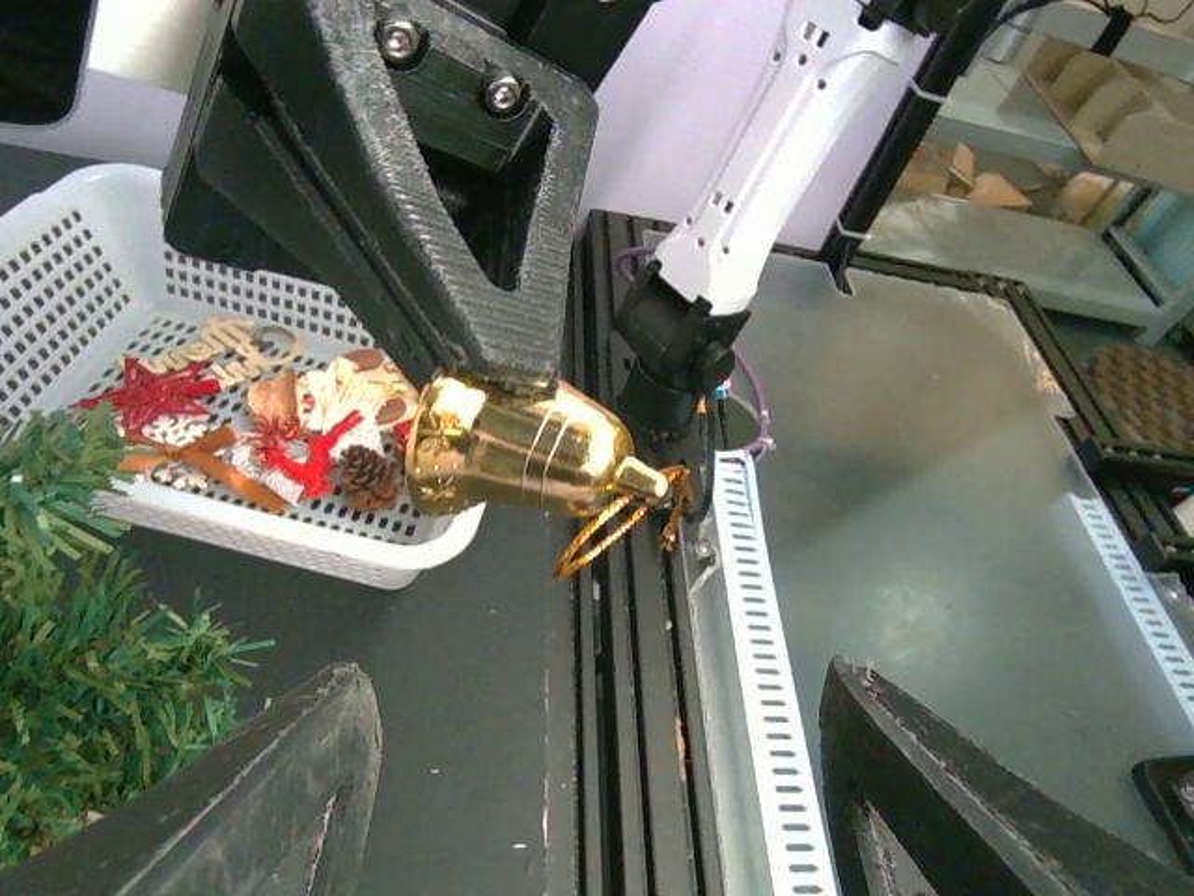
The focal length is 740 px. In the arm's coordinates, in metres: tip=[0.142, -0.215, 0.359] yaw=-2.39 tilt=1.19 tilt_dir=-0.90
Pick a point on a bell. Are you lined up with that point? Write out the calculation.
Bell: at (553, 452)
Spot straight below the gripper: below the picture
Gap right in the picture: about -0.010 m
Gap up in the picture: about 0.033 m
Picture right, in the arm's axes = (cos(yaw), sin(yaw)) = (cos(-2.39), sin(-2.39)) = (-0.731, -0.683)
Picture up, in the arm's axes = (-sin(yaw), cos(yaw)) = (0.683, -0.731)
Move = gap right * picture right + gap up * picture up = -0.010 * (-0.731, -0.683) + 0.033 * (0.683, -0.731) = (0.030, -0.017) m
Goal = tip + move = (0.142, -0.215) + (0.030, -0.017) = (0.172, -0.232) m
Length of the move = sqrt(0.030^2 + (-0.017)^2) = 0.034 m
Lined up (within 0.02 m)? 0.034 >= 0.02, so no
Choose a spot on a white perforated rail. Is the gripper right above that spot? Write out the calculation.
White perforated rail: at (793, 829)
Spot straight below the gripper: below the picture
Gap right in the picture: about 0.191 m
Gap up in the picture: about 0.090 m
Picture right, in the arm's axes = (cos(yaw), sin(yaw)) = (cos(-2.39), sin(-2.39)) = (-0.731, -0.683)
Picture up, in the arm's axes = (-sin(yaw), cos(yaw)) = (0.683, -0.731)
Move = gap right * picture right + gap up * picture up = 0.191 * (-0.731, -0.683) + 0.090 * (0.683, -0.731) = (-0.078, -0.196) m
Goal = tip + move = (0.142, -0.215) + (-0.078, -0.196) = (0.064, -0.411) m
Length of the move = sqrt((-0.078)^2 + (-0.196)^2) = 0.211 m
Lined up (within 0.02 m)? 0.211 >= 0.02, so no
